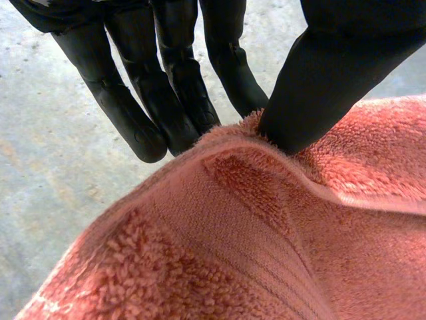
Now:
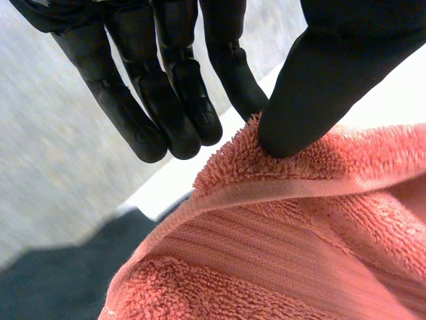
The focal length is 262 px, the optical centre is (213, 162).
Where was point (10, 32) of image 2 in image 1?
[120, 170]
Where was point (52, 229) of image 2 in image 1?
out of view
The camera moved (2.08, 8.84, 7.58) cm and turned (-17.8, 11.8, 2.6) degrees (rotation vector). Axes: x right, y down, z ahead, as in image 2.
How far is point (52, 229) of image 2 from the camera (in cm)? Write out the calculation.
Match in image 1: out of view, so can't triangulate
Estimated depth ≈ 59.0 cm
